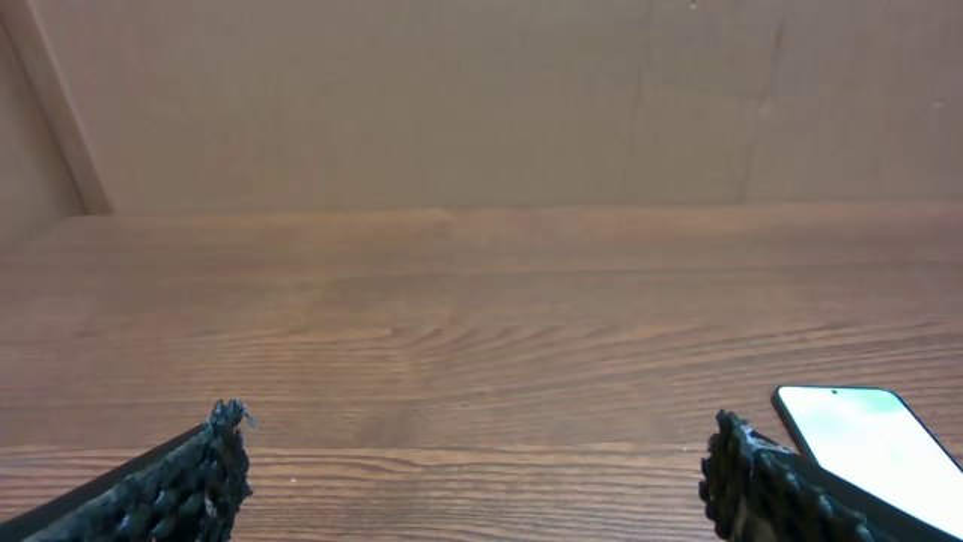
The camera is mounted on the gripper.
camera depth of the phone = 0.292 metres
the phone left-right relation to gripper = right
